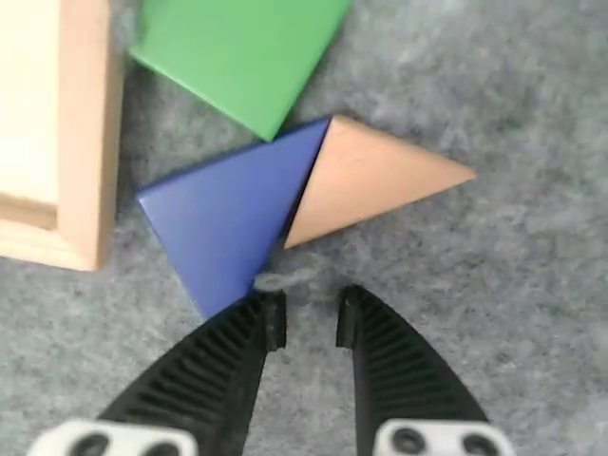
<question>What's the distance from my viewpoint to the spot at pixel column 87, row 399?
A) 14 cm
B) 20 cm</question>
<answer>A</answer>
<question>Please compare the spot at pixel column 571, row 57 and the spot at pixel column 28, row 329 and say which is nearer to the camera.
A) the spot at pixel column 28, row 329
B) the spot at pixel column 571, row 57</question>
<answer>B</answer>
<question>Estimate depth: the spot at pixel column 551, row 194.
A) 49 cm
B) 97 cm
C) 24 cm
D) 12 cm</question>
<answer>D</answer>
